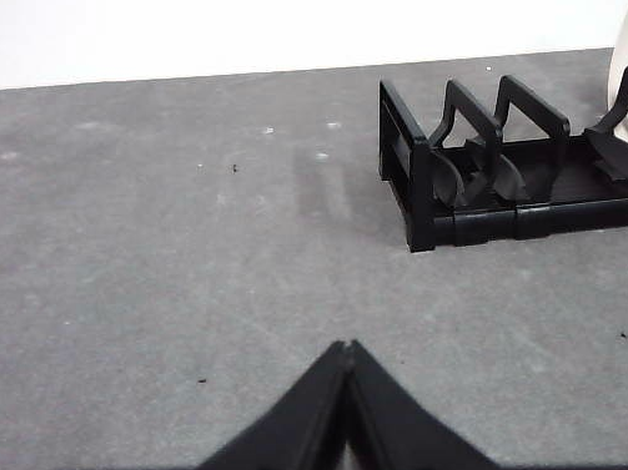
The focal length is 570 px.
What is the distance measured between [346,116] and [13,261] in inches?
13.44

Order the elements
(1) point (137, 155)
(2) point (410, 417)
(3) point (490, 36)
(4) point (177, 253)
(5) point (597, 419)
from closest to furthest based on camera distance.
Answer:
(2) point (410, 417) < (5) point (597, 419) < (4) point (177, 253) < (1) point (137, 155) < (3) point (490, 36)

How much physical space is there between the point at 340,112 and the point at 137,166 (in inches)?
8.52

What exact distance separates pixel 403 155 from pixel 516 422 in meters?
0.202

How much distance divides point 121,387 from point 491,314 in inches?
8.04

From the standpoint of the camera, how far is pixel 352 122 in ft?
1.916

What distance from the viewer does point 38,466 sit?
0.260 metres

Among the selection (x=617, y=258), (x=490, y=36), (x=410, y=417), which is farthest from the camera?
(x=490, y=36)

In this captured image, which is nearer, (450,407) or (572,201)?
(450,407)

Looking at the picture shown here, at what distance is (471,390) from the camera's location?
10.84 inches

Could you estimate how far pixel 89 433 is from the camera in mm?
273

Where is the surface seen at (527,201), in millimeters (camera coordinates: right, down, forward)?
(145, -23, 380)

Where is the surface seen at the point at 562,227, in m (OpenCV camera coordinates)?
(0.170, -0.005, 0.381)

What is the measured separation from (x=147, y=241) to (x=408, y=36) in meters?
0.480

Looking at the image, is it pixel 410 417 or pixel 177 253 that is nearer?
pixel 410 417

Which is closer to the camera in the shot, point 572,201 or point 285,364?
point 285,364

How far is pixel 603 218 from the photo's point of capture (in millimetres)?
380

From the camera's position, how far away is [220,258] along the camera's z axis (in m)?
0.390

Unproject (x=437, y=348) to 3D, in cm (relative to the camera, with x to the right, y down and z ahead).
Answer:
(6.7, 6.1, 30.1)

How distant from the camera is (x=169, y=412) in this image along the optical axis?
28.0 cm

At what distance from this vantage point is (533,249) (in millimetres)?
371

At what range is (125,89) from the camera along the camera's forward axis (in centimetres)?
72.6

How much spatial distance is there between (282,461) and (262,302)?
268mm
